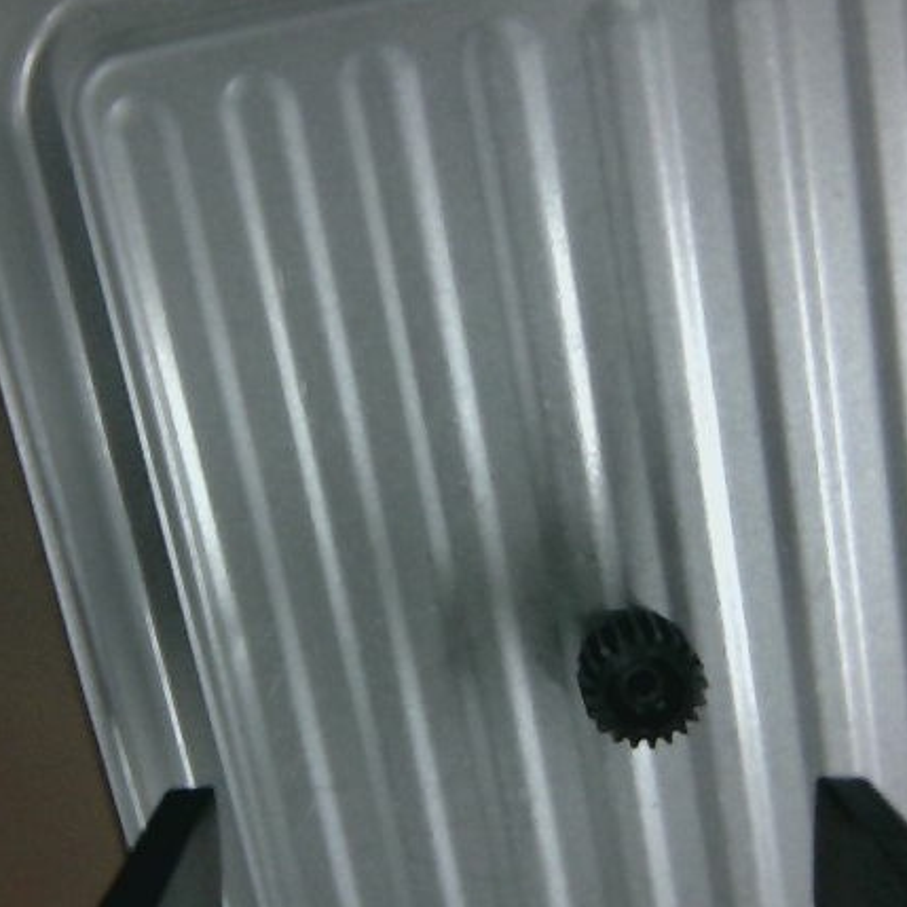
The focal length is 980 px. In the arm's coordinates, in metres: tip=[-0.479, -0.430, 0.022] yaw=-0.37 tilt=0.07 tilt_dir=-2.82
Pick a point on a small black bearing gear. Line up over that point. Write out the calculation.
Small black bearing gear: at (641, 677)
Where the gripper would land: (510, 747)
Gap right in the picture: about 0.023 m
Gap up in the picture: about 0.018 m
Picture right, in the arm's axes = (cos(yaw), sin(yaw)) = (cos(-0.37), sin(-0.37)) = (0.932, -0.362)
Picture up, in the arm's axes = (-sin(yaw), cos(yaw)) = (0.362, 0.932)
Move = gap right * picture right + gap up * picture up = 0.023 * (0.932, -0.362) + 0.018 * (0.362, 0.932) = (0.028, 0.008) m
Goal = tip + move = (-0.479, -0.430) + (0.028, 0.008) = (-0.451, -0.422) m
Length of the move = sqrt(0.028^2 + 0.008^2) = 0.029 m
Lined up before the move (within 0.02 m)? 0.029 >= 0.02, so no
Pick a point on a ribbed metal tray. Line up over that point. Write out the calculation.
Ribbed metal tray: at (449, 301)
Where the gripper would land: (510, 747)
Gap right in the picture: about -0.010 m
Gap up in the picture: about 0.083 m
Picture right, in the arm's axes = (cos(yaw), sin(yaw)) = (cos(-0.37), sin(-0.37)) = (0.932, -0.362)
Picture up, in the arm's axes = (-sin(yaw), cos(yaw)) = (0.362, 0.932)
Move = gap right * picture right + gap up * picture up = -0.010 * (0.932, -0.362) + 0.083 * (0.362, 0.932) = (0.021, 0.081) m
Goal = tip + move = (-0.479, -0.430) + (0.021, 0.081) = (-0.458, -0.349) m
Length of the move = sqrt(0.021^2 + 0.081^2) = 0.084 m
Lined up before the move (within 0.02 m)? 0.084 >= 0.02, so no
